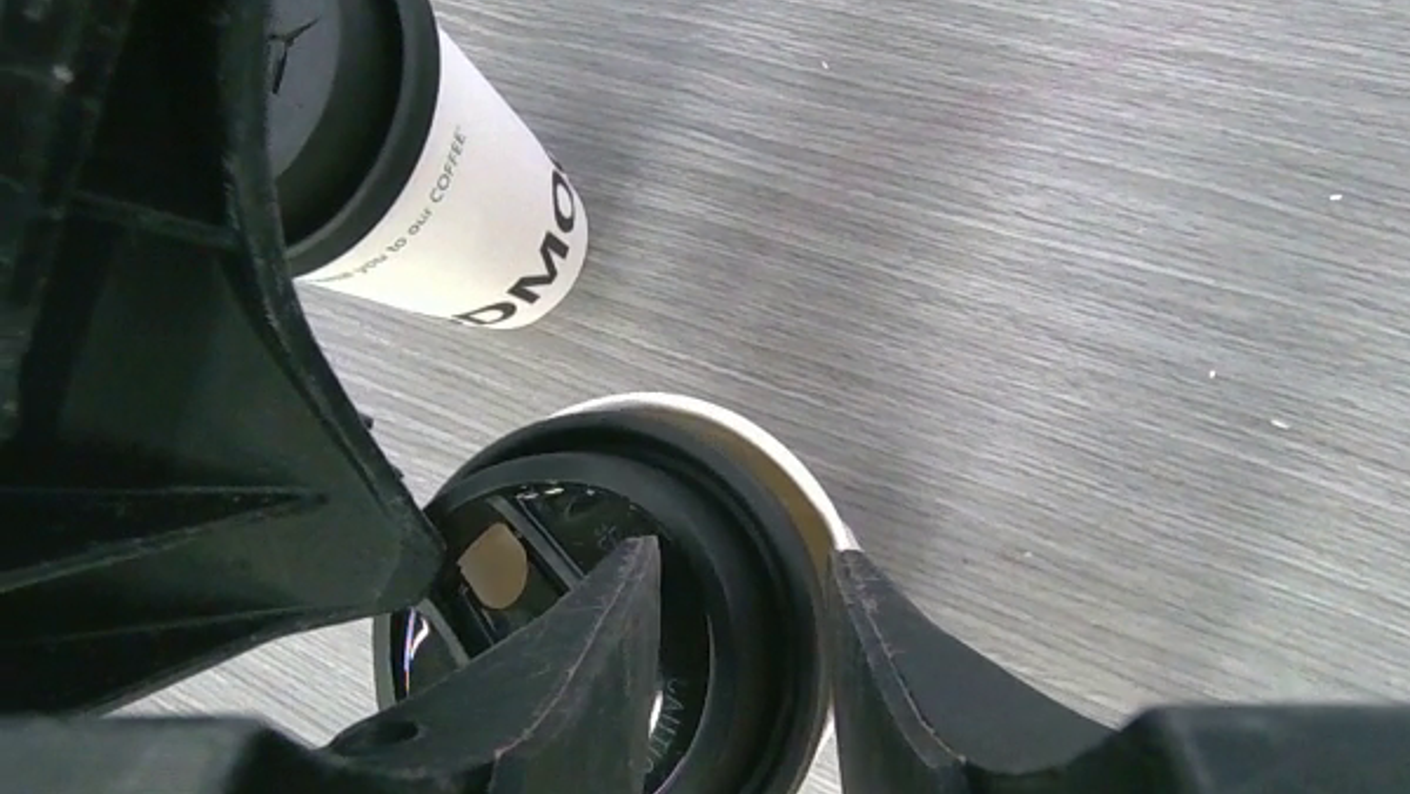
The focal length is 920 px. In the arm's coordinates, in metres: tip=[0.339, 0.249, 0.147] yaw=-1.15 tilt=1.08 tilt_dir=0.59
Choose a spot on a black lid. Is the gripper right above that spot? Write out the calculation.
Black lid: at (332, 31)
Where the gripper would land: (738, 575)
Gap right in the picture ≈ -0.095 m
Gap up in the picture ≈ 0.119 m
Picture right, in the arm's axes = (cos(yaw), sin(yaw)) = (cos(-1.15), sin(-1.15)) = (0.408, -0.913)
Picture up, in the arm's axes = (-sin(yaw), cos(yaw)) = (0.913, 0.408)
Move = gap right · picture right + gap up · picture up = -0.095 · (0.408, -0.913) + 0.119 · (0.913, 0.408) = (0.070, 0.135) m
New position = tip + move = (0.339, 0.249) + (0.070, 0.135) = (0.409, 0.384) m
Length of the move = √(0.070² + 0.135²) = 0.152 m
Lined up (within 0.02 m)? 0.152 ≥ 0.02, so no
